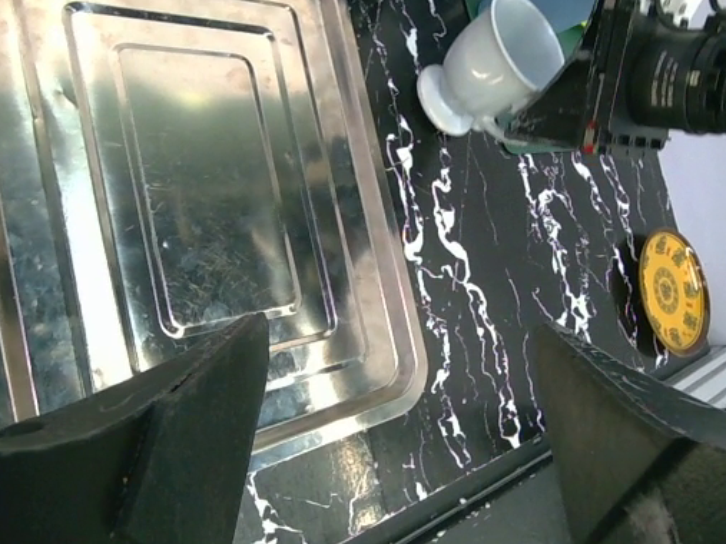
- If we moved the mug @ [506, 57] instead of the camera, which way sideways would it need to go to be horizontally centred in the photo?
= left
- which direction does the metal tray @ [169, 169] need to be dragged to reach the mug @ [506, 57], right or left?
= right
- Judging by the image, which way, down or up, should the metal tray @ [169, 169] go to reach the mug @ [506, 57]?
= up
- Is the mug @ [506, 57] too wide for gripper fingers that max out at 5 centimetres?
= yes
